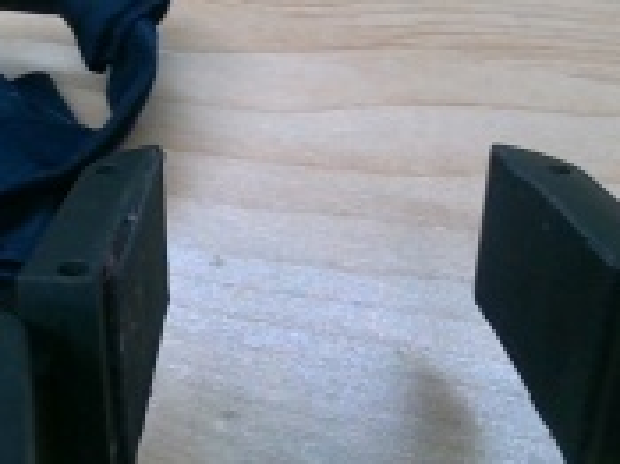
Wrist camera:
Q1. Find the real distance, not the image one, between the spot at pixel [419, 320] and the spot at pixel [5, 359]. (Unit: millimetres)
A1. It's about 79mm.

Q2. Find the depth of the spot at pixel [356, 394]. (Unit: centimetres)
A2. Around 12.3cm.

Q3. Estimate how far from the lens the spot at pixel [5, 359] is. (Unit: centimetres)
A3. It's 6.4cm away.

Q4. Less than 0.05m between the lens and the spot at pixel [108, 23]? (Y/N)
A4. N

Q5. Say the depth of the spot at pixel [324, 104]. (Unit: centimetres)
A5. 15.3cm.

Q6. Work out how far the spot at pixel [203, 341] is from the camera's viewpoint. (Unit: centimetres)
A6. The spot at pixel [203, 341] sits about 12.6cm away.

